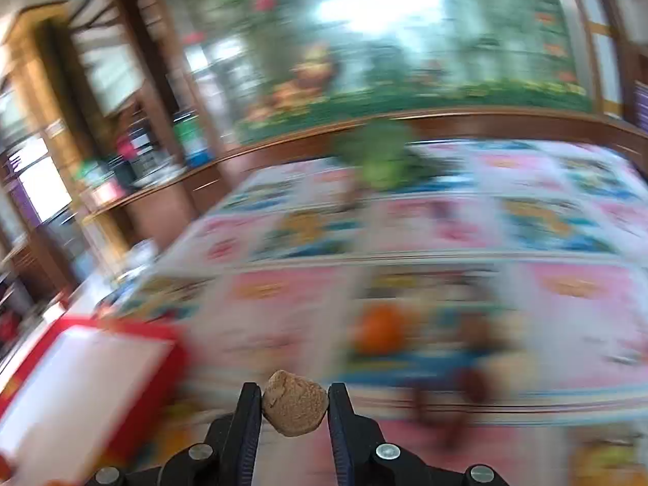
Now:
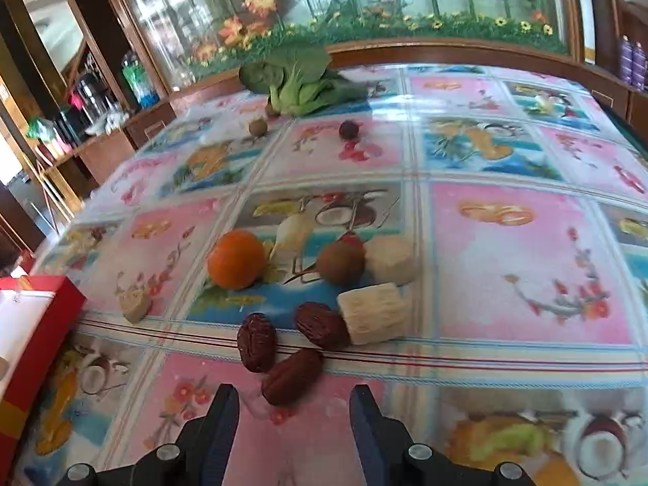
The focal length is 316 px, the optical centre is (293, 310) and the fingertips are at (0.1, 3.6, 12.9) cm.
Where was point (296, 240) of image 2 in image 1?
[421, 313]
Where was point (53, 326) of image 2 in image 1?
[162, 377]
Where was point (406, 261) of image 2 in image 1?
[520, 331]
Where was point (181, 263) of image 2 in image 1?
[304, 327]
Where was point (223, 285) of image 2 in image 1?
[367, 352]
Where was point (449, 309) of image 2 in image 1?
[555, 367]
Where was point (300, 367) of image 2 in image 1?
[465, 421]
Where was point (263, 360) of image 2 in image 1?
[437, 417]
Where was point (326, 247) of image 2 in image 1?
[452, 320]
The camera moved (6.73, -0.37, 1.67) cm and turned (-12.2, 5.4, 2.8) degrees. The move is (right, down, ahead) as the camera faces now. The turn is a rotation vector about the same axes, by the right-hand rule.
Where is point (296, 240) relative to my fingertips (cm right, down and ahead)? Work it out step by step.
In image 1: (421, 313)
Lens distortion: too large to triangulate
Estimated depth ≈ 19.3 cm
Right of the camera = (x - centre x) × depth / focal length = (296 - 293) × 19.3 / 316 = 0.2 cm
Down from the camera = (y - centre y) × depth / focal length = (240 - 310) × 19.3 / 316 = -4.3 cm
From the fingertips = (right, down, depth) - fingertips = (0.2, -4.3, 19.3) - (0.1, 3.6, 12.9) = (0.1, -7.9, 6.4) cm
Is that point where the fingertips would close? no
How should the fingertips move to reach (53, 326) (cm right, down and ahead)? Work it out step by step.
In image 1: (162, 377)
Lens distortion: too large to triangulate
Estimated depth ≈ 18.5 cm
Right of the camera ≈ -17.9 cm
Down from the camera ≈ 1.2 cm
From the fingertips = (right, down, depth) - fingertips = (-17.9, 1.2, 18.5) - (0.1, 3.6, 12.9) = (-18.0, -2.4, 5.6) cm
Is that point where the fingertips would close? no
